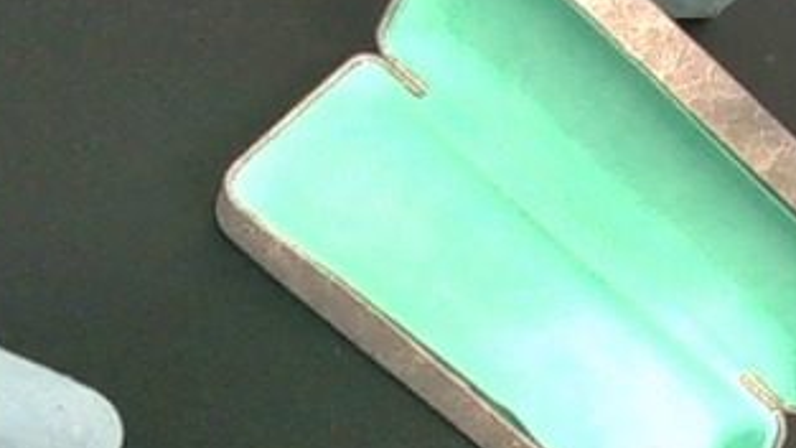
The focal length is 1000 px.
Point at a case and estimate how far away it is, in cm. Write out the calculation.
Pixel: (530, 202)
Endpoints: (371, 54), (783, 433)
Size in the image = sqrt((783 - 371)**2 + (433 - 54)**2) = 560 px
Actual size ~ 15.6 cm
Depth = focal length * actual size / size in the image = 1000 * 15.6 / 560 = 27.9 cm
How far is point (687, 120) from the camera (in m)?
0.228
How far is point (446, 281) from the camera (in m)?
0.267
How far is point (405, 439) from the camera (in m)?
0.251
